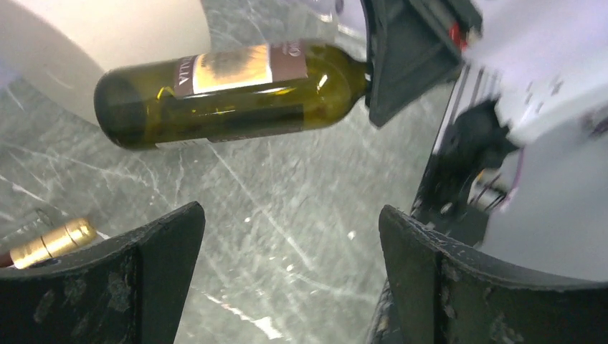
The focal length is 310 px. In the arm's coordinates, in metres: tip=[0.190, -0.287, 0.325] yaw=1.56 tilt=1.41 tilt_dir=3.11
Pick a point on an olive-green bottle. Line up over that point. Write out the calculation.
Olive-green bottle: pixel (264, 89)
Going straight down, the gripper lands at: (271, 299)
Gap right in the picture ≈ -0.020 m
Gap up in the picture ≈ 0.104 m
Picture right, in the arm's axes = (cos(yaw), sin(yaw)) = (cos(1.56), sin(1.56)) = (0.011, 1.000)
Picture up, in the arm's axes = (-sin(yaw), cos(yaw)) = (-1.000, 0.011)
Move = gap right × picture right + gap up × picture up = -0.020 × (0.011, 1.000) + 0.104 × (-1.000, 0.011) = (-0.104, -0.019) m
New position = tip + move = (0.190, -0.287) + (-0.104, -0.019) = (0.086, -0.306) m
Length of the move = √((-0.104)² + (-0.019)²) = 0.106 m
Lined up before moving (within 0.02 m)? 0.106 ≥ 0.02, so no
